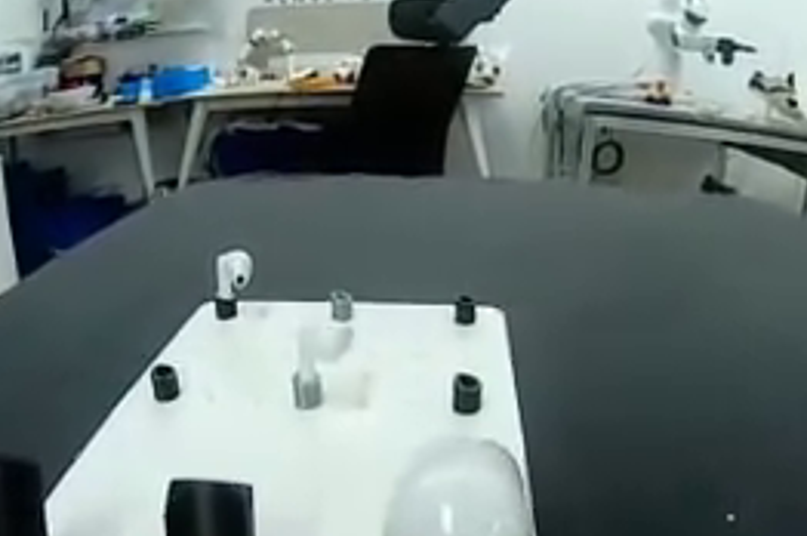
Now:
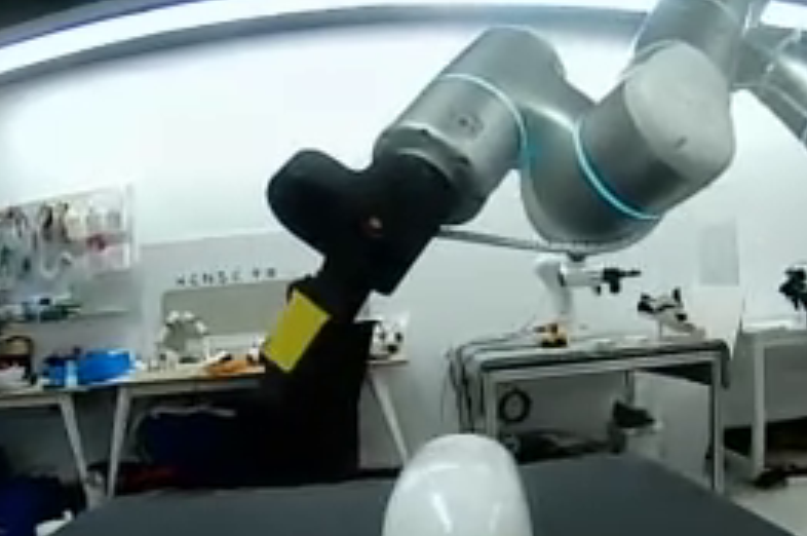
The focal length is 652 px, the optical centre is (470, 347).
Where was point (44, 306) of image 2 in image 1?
[120, 25]
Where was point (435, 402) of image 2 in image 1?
[524, 143]
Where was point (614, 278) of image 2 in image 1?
[728, 50]
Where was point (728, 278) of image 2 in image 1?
out of view
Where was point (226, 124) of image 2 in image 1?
out of view
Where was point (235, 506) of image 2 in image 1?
[349, 189]
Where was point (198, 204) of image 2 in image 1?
out of view
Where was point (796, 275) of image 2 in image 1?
out of view
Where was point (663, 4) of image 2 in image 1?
out of view
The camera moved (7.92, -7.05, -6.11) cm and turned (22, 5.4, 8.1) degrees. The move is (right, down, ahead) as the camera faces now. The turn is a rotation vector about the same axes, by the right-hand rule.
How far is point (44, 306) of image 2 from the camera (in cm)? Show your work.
Same point in image 1: (120, 25)
Lens distortion: too large to triangulate
Depth ~ 291.3 cm
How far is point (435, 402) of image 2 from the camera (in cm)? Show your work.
Same point in image 1: (524, 143)
Lens distortion: too large to triangulate
Depth ~ 310.5 cm
